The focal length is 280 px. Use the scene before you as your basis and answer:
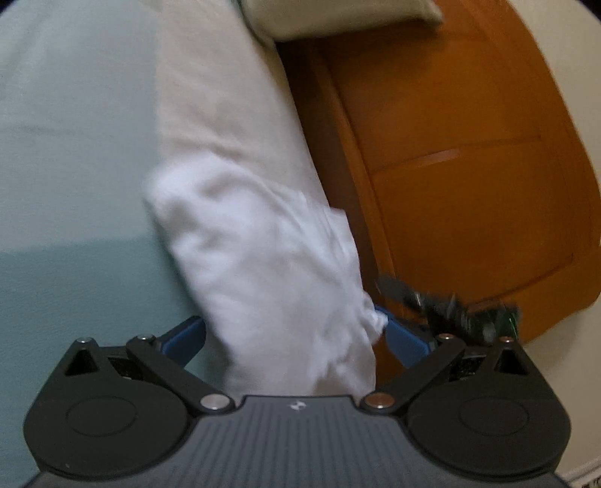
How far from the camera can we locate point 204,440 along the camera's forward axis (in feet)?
0.151

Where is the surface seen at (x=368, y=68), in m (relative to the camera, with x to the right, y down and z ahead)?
(0.140, -0.362, 0.452)

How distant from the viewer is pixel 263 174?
290 millimetres

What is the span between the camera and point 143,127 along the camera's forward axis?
0.511ft

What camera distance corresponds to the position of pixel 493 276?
40.9cm

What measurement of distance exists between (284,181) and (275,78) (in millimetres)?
220

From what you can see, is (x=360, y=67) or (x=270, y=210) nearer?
(x=270, y=210)

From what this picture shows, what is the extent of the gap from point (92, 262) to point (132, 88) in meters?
0.128

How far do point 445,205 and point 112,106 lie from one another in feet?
1.585

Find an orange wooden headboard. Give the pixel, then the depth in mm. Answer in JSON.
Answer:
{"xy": [451, 169], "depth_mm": 429}

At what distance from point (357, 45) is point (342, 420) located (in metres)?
0.621

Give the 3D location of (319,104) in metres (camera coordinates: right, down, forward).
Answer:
(0.041, -0.281, 0.475)

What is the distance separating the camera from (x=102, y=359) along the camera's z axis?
0.222 ft

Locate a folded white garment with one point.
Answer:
(263, 263)

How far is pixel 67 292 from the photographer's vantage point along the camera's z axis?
0.313 ft

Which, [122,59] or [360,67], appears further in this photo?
[360,67]

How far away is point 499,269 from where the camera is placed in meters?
0.406

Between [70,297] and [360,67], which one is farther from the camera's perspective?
[360,67]

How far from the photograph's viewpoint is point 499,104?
401 mm
